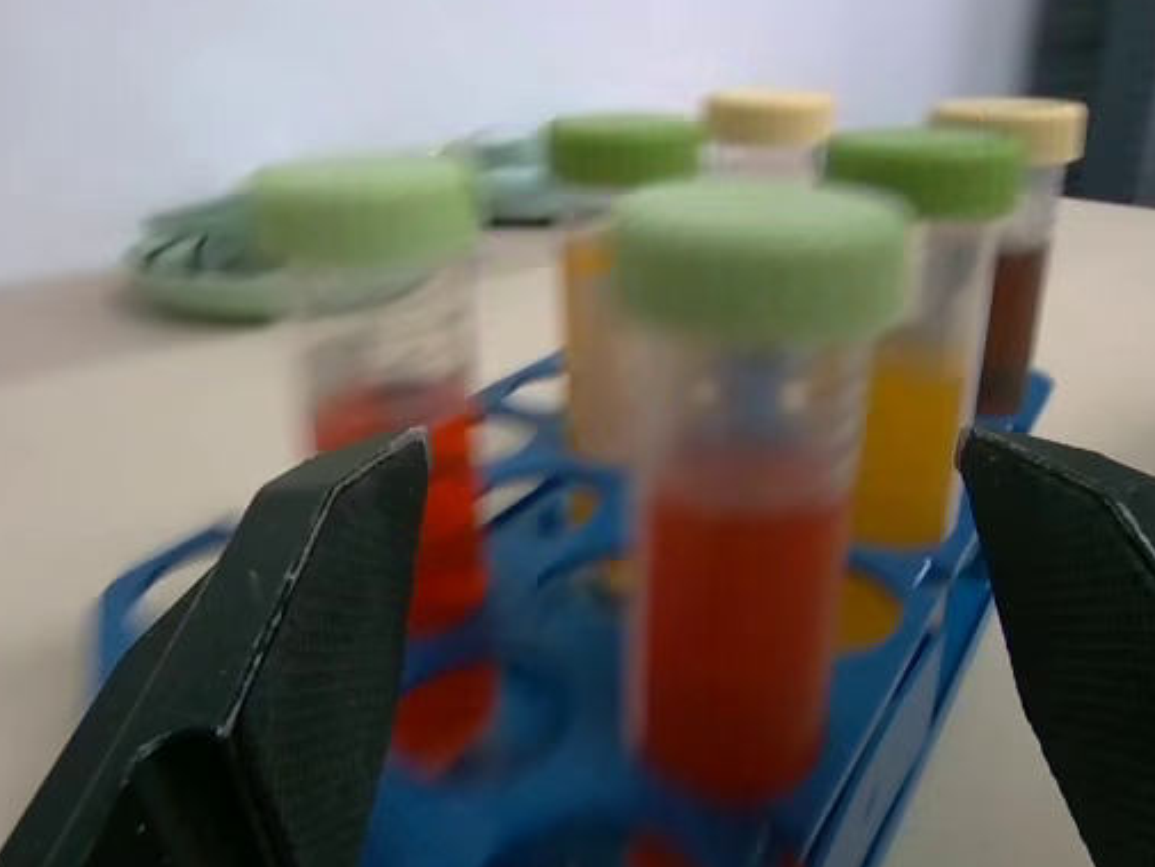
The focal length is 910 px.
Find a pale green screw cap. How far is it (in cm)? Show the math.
Pixel: (378, 211)
Edge pixels: (253, 218), (475, 208)
Size in pixels = sqrt((475 - 253)**2 + (218 - 208)**2) = 222 px
Real size ~ 3.1 cm
Distance = focal length * real size / size in pixels = 910 * 3.1 / 222 = 12.7 cm
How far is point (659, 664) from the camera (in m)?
0.12
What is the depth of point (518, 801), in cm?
11.7
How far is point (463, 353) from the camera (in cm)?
14.7
